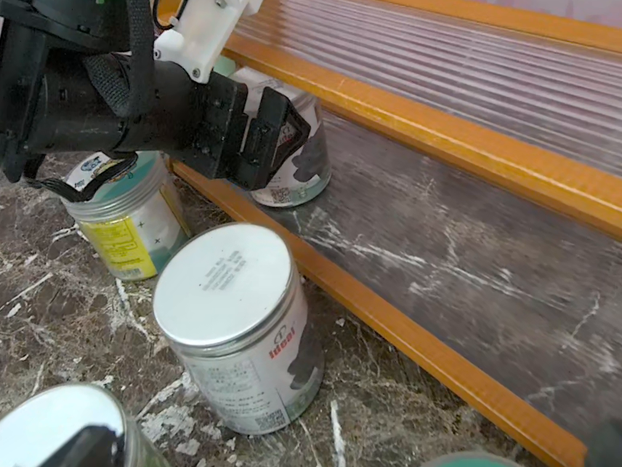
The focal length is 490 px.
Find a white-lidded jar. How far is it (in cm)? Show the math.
Location: (228, 295)
Opposite edges: (192, 238), (303, 411)
Apparent size = sqrt((303 - 192)^2 + (411 - 238)^2) = 206 px
Physical size: about 12.6 cm
Depth = focal length * physical size / apparent size = 490 * 12.6 / 206 = 30.0 cm
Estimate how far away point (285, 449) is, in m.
0.312
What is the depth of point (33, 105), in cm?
24.3
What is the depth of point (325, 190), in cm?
48.3
